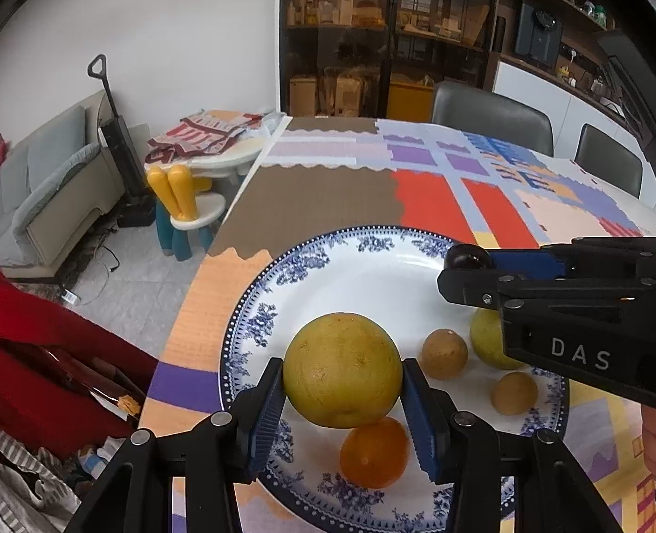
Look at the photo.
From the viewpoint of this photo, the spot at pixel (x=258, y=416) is 8 cm away.
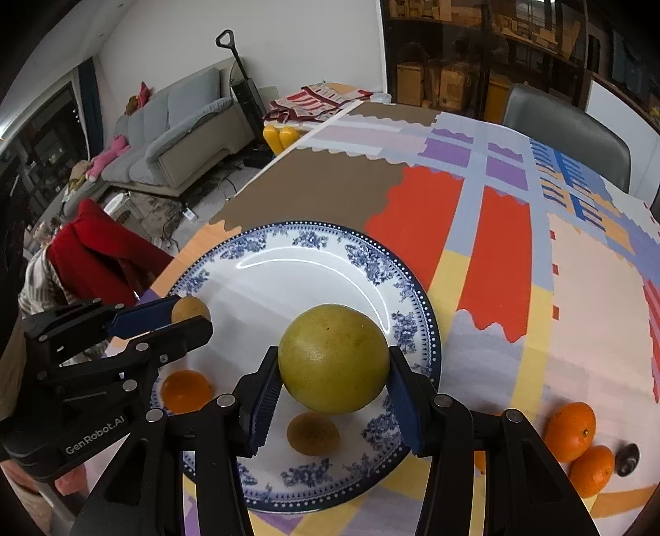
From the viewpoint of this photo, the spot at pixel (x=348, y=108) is 42 cm away.
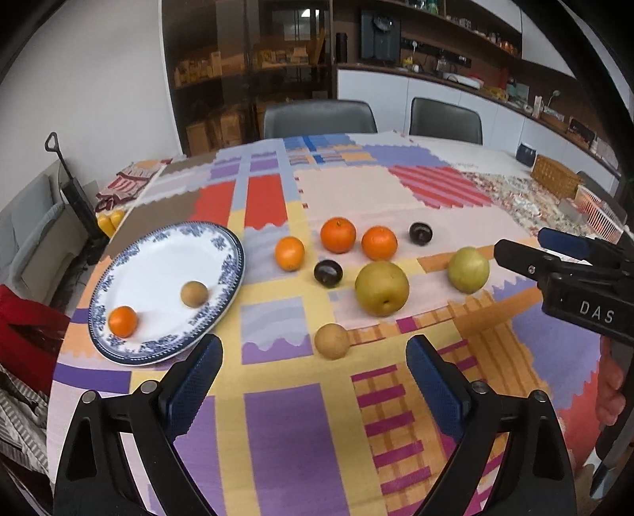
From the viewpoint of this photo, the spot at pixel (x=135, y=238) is 32 cm away.
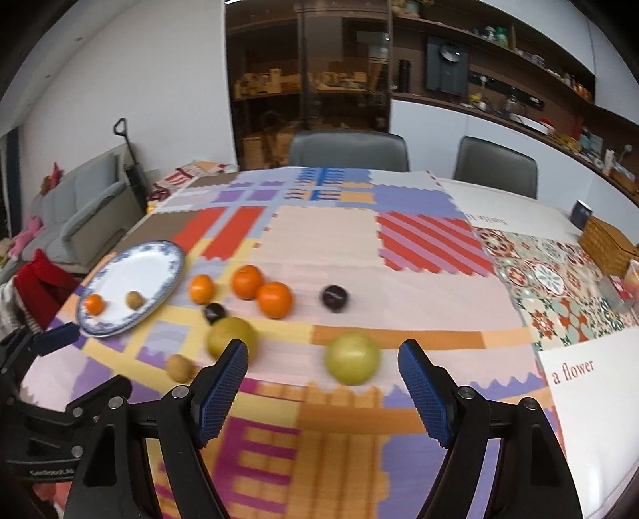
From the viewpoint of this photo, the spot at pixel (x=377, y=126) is 119 cm away.
